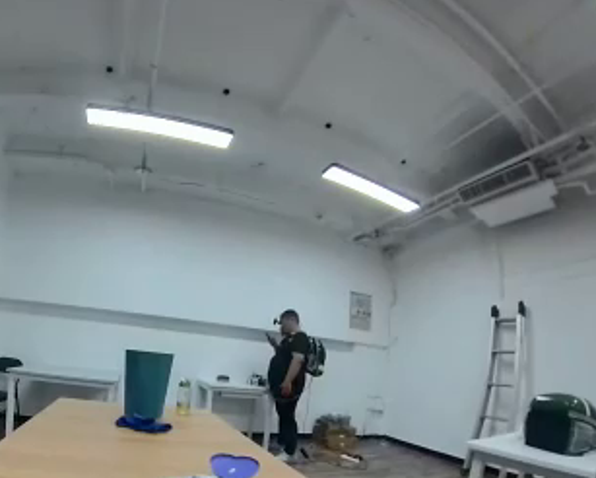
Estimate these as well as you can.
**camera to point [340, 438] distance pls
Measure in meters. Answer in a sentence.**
From the viewpoint of this photo, point [340, 438] is 3.33 m away.

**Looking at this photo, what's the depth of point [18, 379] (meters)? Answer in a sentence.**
The photo places point [18, 379] at a depth of 1.84 m.

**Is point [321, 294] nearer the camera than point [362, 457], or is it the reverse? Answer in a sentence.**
Comparing how far point [321, 294] and point [362, 457] are from the camera, the nearer is point [362, 457].

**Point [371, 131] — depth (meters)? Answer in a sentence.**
Point [371, 131] appears at a camera distance of 3.32 m.

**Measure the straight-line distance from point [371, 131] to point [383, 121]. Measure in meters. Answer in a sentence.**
Measured point to point, point [371, 131] and point [383, 121] are 0.16 m apart.

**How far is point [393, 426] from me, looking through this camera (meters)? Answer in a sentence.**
The camera is separated from point [393, 426] by 3.86 m.

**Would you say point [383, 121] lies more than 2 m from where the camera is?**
yes

